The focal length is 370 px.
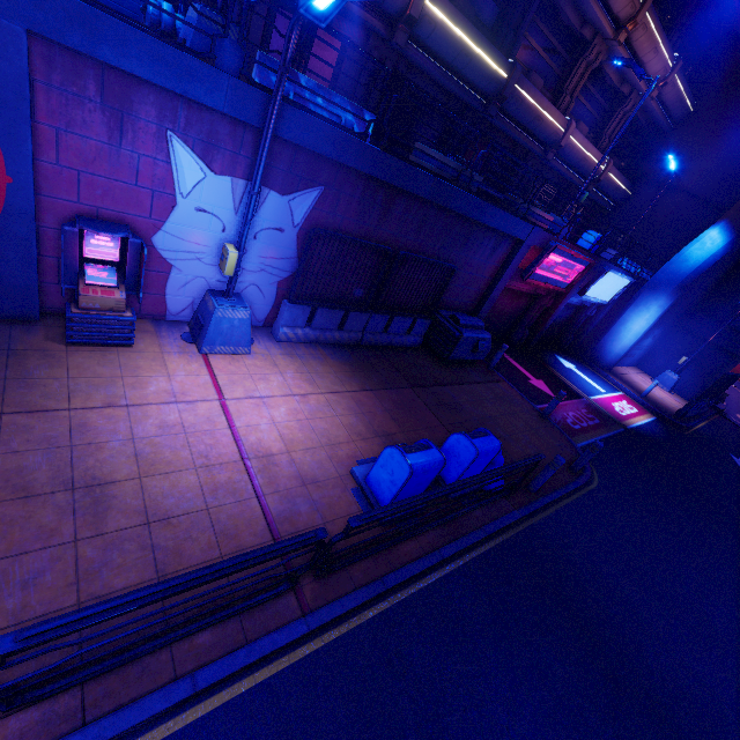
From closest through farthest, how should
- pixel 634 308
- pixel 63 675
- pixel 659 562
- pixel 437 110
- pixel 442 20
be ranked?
pixel 63 675 < pixel 659 562 < pixel 442 20 < pixel 437 110 < pixel 634 308

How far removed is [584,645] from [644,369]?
23566 mm

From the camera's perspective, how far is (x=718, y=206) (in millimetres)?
21344

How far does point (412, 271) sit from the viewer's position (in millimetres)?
10766

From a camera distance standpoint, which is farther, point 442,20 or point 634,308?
point 634,308

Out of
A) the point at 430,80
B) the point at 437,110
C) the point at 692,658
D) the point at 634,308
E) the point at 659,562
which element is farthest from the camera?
the point at 634,308

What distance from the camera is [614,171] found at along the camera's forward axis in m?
21.1

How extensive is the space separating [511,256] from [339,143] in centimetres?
763

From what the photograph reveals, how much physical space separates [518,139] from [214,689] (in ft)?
66.7

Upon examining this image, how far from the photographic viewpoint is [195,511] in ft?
16.2

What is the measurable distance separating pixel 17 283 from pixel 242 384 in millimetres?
3806

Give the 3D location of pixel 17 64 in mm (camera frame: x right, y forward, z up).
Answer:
(-4327, 4547, 3758)

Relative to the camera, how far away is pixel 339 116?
25.0 feet

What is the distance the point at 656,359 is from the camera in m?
23.6

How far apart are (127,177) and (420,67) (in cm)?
1149

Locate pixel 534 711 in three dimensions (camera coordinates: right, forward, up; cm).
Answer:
(217, 486, -449)

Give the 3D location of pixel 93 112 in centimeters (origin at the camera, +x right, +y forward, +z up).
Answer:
(-401, 535, 372)

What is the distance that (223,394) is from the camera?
6852mm

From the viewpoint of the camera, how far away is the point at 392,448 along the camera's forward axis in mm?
5879

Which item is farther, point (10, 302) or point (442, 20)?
point (442, 20)

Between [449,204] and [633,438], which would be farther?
[633,438]

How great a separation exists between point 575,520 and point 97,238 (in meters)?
11.1

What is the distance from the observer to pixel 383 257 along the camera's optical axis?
9.27m
